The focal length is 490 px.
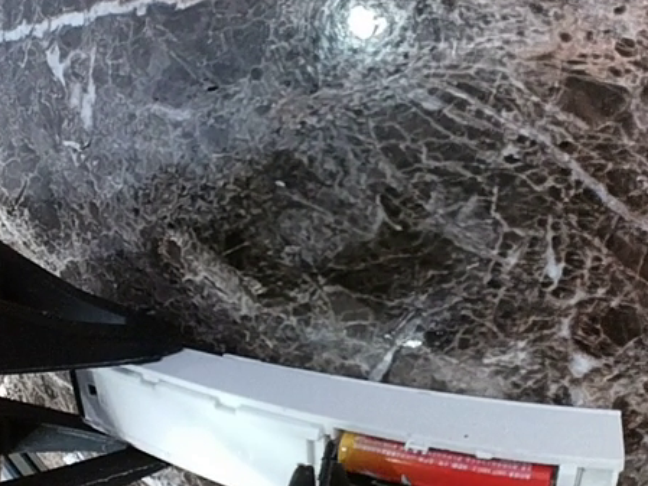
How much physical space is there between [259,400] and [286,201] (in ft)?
0.15

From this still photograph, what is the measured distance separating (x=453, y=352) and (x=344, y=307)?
0.090 feet

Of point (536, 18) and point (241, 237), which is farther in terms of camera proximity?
point (241, 237)

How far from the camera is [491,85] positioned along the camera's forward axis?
0.09 meters

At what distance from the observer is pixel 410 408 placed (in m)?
0.10

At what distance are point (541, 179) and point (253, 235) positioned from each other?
70mm

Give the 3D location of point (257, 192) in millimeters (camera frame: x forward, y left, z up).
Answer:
(121, 16, 12)

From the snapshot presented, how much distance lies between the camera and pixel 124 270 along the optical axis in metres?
0.15

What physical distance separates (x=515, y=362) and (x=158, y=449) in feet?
0.31

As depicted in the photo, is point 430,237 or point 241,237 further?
point 241,237

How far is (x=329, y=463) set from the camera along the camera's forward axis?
0.293ft

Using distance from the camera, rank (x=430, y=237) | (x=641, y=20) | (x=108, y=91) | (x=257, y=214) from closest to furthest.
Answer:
1. (x=641, y=20)
2. (x=430, y=237)
3. (x=257, y=214)
4. (x=108, y=91)

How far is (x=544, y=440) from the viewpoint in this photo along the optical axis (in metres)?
0.08

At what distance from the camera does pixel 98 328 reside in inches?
4.60

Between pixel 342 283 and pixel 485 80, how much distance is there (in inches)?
2.16

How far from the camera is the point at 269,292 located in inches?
4.90

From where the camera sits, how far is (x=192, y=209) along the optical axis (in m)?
0.13

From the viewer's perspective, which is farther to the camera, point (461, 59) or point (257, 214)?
point (257, 214)

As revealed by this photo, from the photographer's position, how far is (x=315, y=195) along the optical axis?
11.3 centimetres

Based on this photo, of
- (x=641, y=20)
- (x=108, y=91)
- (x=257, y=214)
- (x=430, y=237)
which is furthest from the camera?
(x=108, y=91)

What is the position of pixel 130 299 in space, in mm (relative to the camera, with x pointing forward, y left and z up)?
(152, 63, -19)

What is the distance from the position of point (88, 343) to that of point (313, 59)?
0.09m

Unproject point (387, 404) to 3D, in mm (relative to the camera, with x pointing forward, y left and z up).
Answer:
(99, -13, -34)
